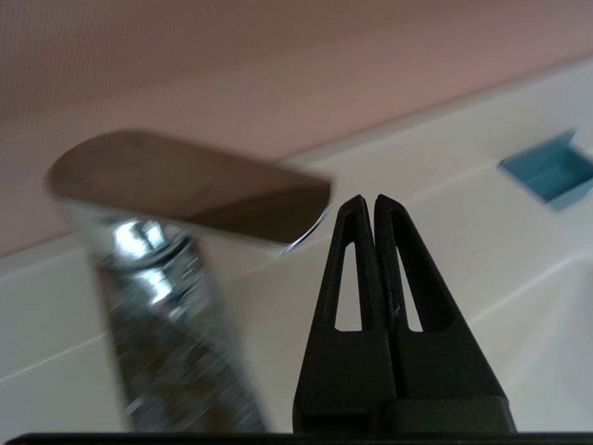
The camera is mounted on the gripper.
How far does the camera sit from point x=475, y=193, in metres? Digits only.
0.349
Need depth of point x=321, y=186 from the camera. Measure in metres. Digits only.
0.126
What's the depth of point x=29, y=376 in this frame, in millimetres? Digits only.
287
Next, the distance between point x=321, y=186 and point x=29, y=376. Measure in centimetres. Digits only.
27.3
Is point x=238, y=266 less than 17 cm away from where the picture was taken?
No
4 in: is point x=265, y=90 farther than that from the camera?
Yes
